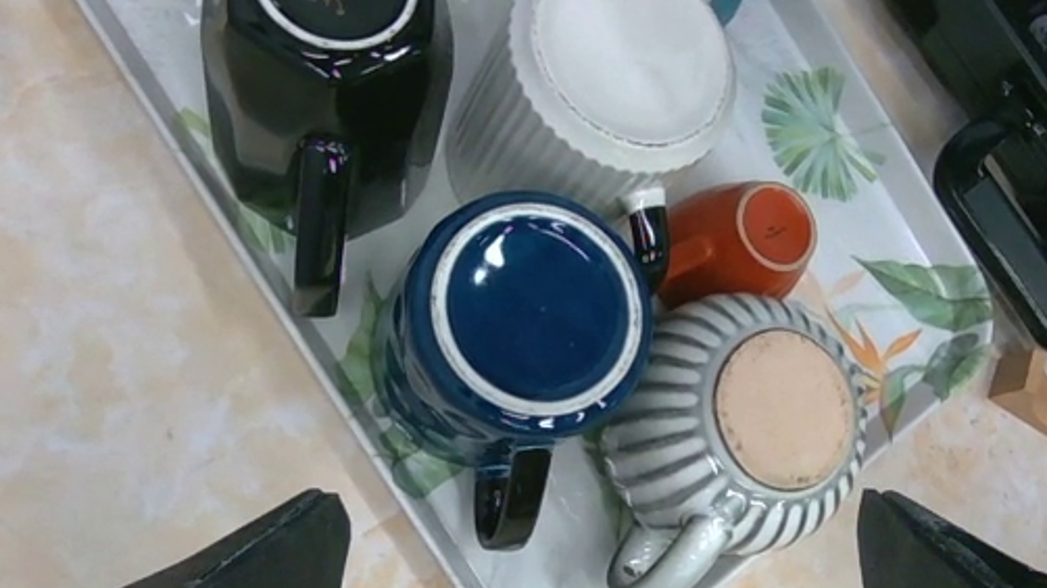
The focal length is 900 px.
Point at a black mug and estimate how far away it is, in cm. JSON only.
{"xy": [328, 44], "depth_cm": 25.1}
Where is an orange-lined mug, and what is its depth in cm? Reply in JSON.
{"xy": [741, 226], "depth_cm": 35.7}
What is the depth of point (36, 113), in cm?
33.2
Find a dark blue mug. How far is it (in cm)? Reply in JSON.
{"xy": [514, 330], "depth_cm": 28.6}
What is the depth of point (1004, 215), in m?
0.448
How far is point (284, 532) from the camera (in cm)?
12.1
